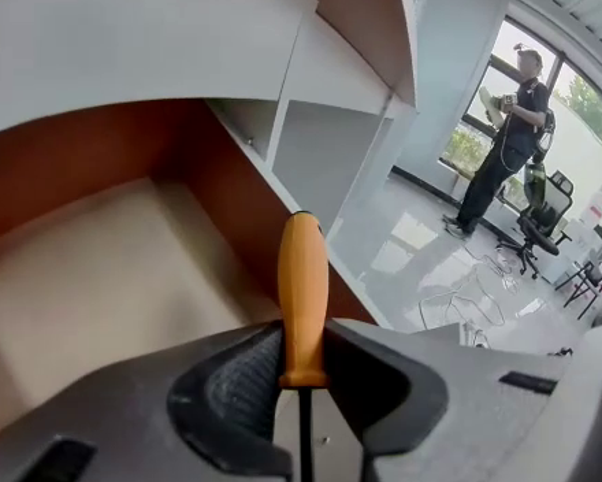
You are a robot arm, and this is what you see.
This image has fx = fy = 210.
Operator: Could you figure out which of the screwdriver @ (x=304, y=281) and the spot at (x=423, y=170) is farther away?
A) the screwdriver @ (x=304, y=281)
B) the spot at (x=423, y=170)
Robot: B
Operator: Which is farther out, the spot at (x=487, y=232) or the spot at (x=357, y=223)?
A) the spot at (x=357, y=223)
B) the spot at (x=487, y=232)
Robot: B
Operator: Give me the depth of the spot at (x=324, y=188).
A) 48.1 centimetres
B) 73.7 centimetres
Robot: B
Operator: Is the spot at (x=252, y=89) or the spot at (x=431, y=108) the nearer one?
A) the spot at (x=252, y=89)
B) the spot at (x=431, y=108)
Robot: A
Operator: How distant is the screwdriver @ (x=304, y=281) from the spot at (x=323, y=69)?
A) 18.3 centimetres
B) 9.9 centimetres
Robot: A
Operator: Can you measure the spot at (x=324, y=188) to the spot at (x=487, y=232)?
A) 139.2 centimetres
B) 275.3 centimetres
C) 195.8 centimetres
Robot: B
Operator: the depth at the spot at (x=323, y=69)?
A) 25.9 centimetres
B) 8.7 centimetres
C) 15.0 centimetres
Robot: C
